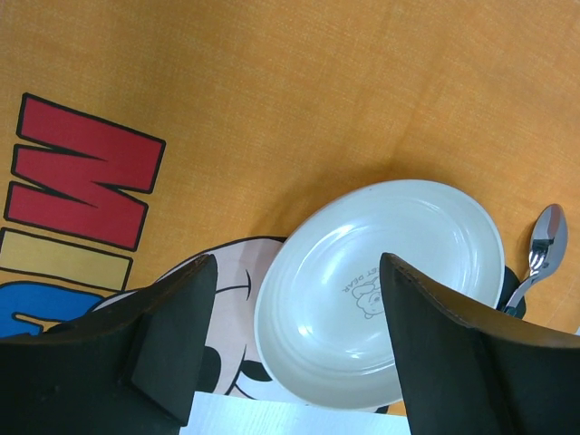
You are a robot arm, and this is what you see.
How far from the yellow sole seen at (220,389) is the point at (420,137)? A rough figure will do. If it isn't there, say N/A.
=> N/A
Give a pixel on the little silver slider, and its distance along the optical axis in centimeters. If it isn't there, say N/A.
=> N/A
What's the spatial distance between the spoon seen at (541,249) and the point at (197,130)? A rough figure will do. If it isn't there, say N/A.
=> The distance is about 30 cm.
I'd like to know the distance between the point at (315,226) and the point at (217,144). A rough figure will do.
=> About 8 cm apart.
From the point at (188,81), how far is the point at (526,327)? A rough figure will do.
=> Around 20 cm, point to point.
